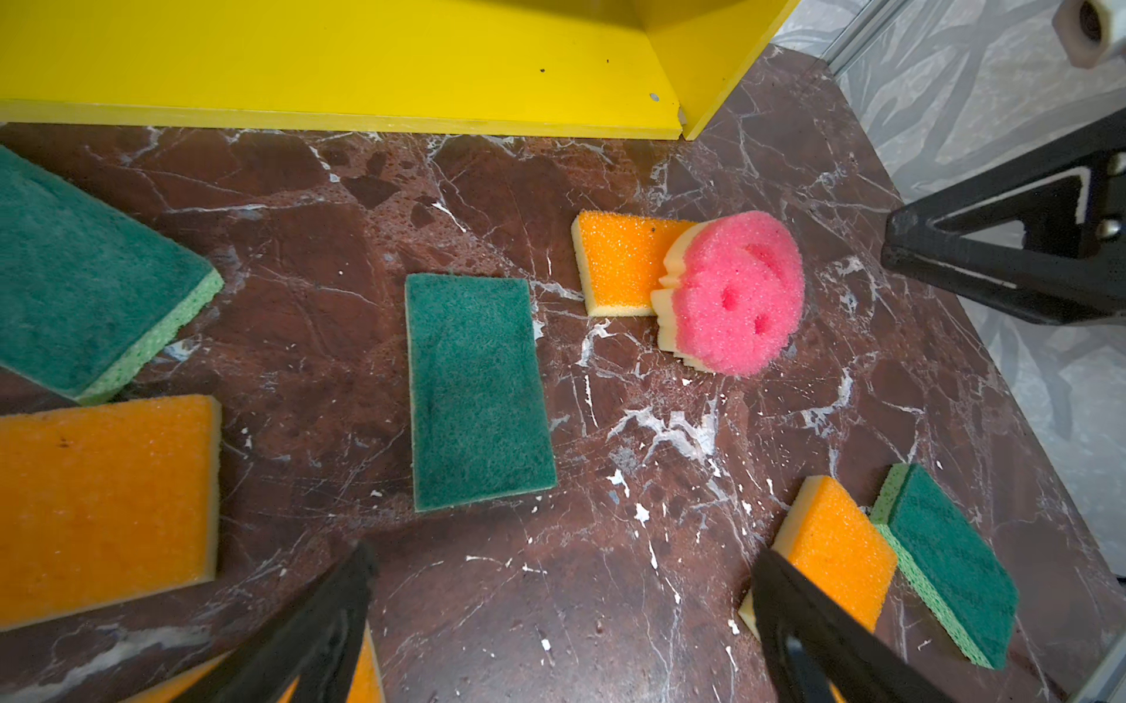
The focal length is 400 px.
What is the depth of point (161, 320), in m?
0.177
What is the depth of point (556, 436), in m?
0.238
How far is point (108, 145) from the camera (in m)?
0.203
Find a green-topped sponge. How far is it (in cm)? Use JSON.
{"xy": [481, 389], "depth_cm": 21.1}
